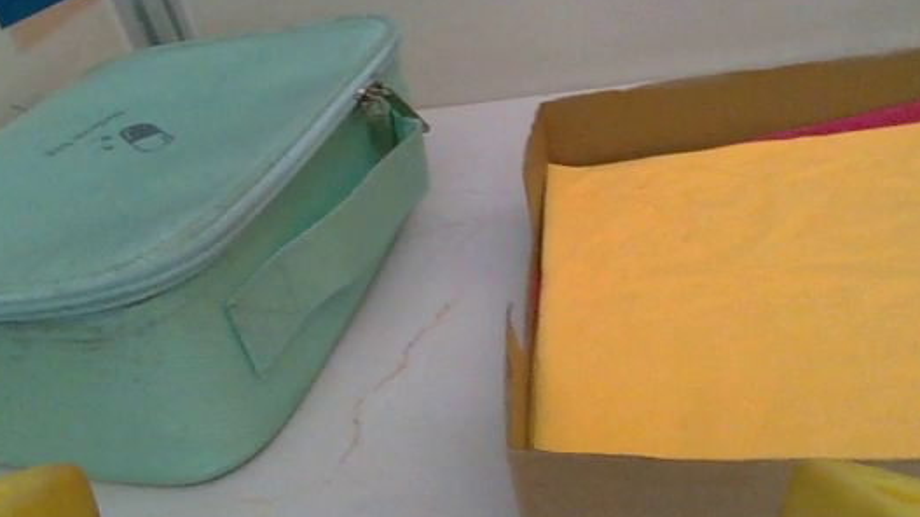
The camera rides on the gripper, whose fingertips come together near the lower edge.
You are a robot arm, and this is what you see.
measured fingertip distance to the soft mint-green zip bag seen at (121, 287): 14.8 cm
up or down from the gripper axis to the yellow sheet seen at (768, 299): down
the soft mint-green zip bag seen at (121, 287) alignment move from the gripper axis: left 9.4 cm, down 3.0 cm
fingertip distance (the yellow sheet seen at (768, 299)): 18.5 cm
